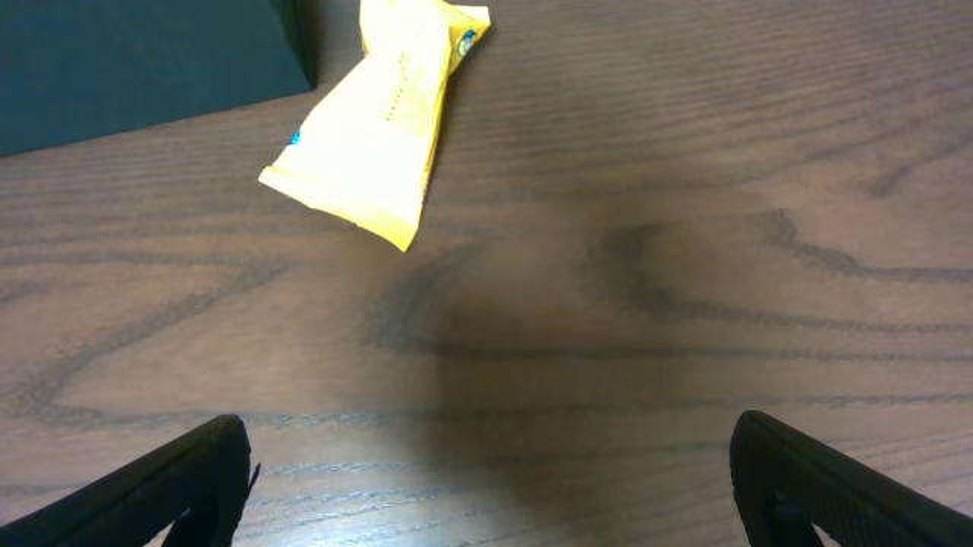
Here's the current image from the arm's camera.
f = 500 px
Side offset from my fingertips to the yellow plastic sweet packet?
left by 0.054 m
After going 0.22 m forward, am I still short of the yellow plastic sweet packet? Yes or no?
no
